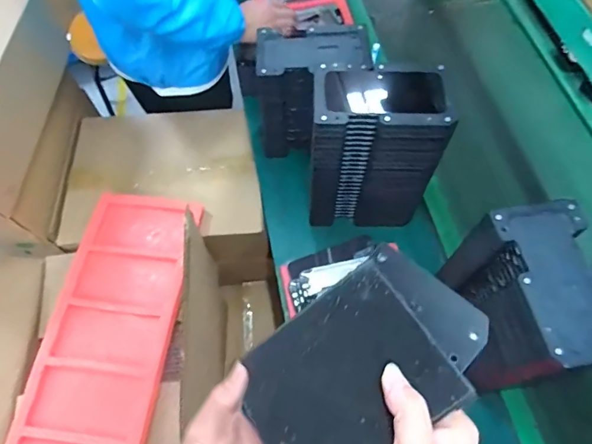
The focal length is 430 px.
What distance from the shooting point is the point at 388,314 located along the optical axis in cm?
33.5

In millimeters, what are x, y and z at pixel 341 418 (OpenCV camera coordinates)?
(34, 146, 320)

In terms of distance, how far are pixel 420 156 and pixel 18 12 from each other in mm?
741

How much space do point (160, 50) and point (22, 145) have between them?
0.309m

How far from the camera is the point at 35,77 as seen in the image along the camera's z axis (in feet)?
2.639

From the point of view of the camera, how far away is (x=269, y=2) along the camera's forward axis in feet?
2.885

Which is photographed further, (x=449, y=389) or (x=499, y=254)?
(x=499, y=254)

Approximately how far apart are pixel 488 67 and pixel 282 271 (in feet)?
2.415

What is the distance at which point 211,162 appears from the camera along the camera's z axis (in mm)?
947

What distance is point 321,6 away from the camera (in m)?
1.052

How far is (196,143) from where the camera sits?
959mm

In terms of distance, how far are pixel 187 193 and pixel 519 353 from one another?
0.689 meters

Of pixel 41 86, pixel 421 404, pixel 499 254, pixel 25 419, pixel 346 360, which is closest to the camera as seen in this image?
pixel 421 404

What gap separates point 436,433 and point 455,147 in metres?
0.653

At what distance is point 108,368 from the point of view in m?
0.721

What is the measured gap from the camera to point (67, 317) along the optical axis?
0.749 metres

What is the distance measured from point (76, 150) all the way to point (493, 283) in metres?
0.896

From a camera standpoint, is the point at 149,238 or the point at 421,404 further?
the point at 149,238

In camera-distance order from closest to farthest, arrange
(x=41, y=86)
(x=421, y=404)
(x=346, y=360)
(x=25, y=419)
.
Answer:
(x=421, y=404) < (x=346, y=360) < (x=25, y=419) < (x=41, y=86)

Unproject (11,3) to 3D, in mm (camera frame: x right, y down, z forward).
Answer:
(-508, -391, 769)

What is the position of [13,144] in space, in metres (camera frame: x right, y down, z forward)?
(-0.489, -0.134, 0.745)

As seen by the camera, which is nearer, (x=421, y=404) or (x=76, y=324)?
(x=421, y=404)

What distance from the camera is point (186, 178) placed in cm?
93.2
